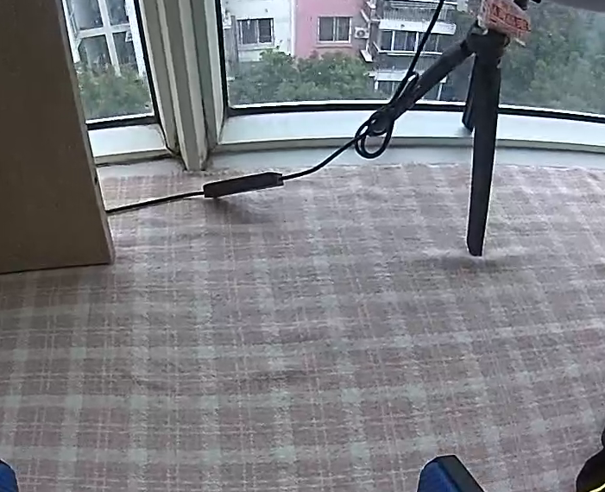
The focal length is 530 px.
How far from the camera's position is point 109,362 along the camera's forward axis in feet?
1.161

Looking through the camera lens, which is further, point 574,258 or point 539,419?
point 574,258

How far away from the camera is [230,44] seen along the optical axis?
0.478 metres

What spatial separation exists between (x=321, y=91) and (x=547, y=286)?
288 mm

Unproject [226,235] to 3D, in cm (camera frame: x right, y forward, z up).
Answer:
(-6.3, 44.3, 0.9)

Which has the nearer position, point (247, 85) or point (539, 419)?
point (539, 419)

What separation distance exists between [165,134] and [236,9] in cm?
13.9

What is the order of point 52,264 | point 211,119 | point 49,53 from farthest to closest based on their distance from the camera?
point 211,119 → point 52,264 → point 49,53

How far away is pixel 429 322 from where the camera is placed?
1.298 feet

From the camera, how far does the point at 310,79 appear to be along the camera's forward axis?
520 mm

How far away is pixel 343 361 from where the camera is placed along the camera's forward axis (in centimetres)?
36.7

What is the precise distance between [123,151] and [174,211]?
0.094 metres

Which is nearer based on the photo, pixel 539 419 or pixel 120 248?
pixel 539 419

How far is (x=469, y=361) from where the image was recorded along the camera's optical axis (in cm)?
37.5

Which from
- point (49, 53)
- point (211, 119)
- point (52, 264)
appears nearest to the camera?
point (49, 53)

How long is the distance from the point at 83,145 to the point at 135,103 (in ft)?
0.574

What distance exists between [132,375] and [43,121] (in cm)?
19.1

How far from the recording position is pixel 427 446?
0.328m

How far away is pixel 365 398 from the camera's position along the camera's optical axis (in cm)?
34.9

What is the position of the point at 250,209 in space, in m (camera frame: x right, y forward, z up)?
(-0.045, 0.464, 0.032)

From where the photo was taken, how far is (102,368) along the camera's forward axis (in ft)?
1.148

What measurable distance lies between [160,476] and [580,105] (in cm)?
60.7

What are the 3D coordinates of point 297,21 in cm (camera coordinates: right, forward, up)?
(0.1, 47.4, 21.3)
